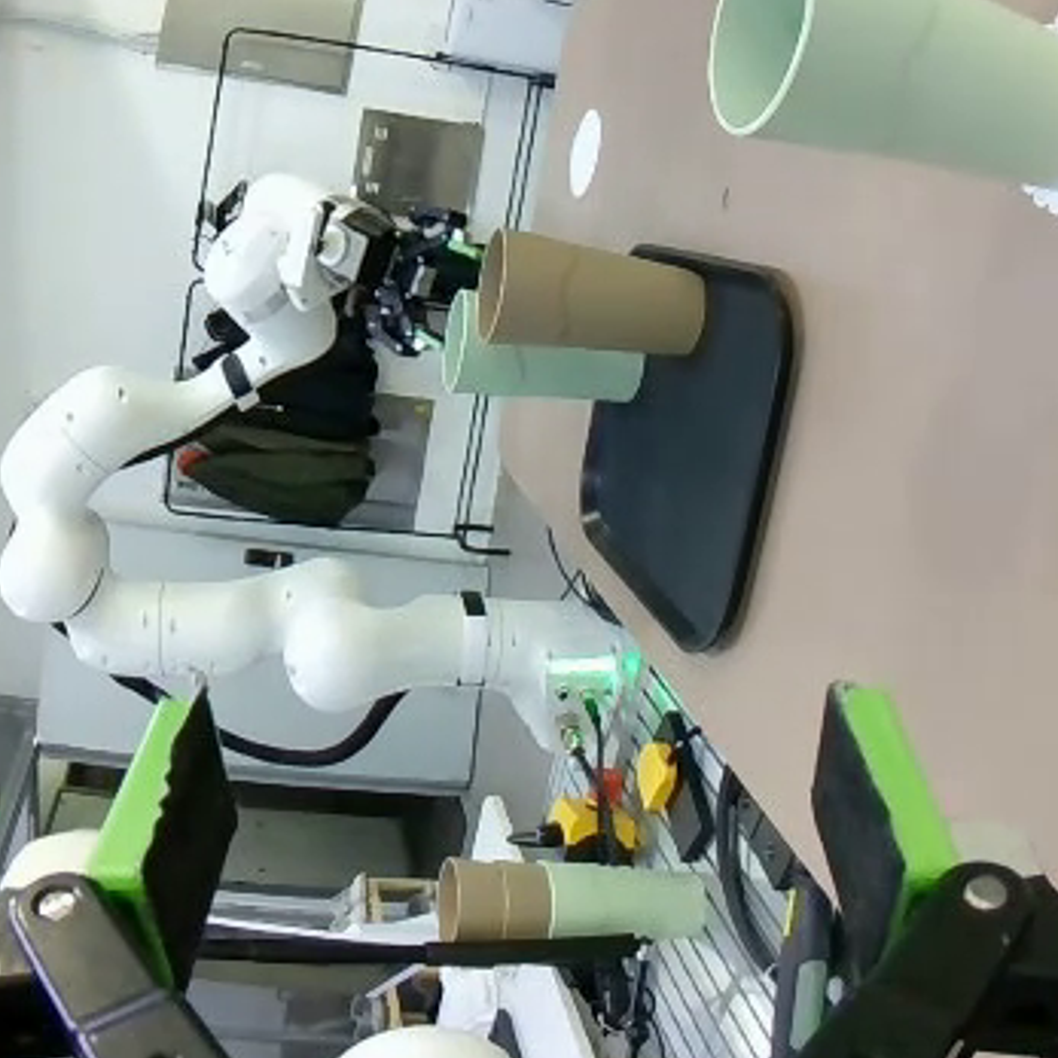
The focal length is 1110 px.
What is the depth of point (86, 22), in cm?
415.8
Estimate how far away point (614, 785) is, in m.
1.176
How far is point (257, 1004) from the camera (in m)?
3.314
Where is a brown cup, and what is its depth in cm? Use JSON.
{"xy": [553, 294], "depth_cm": 76.9}
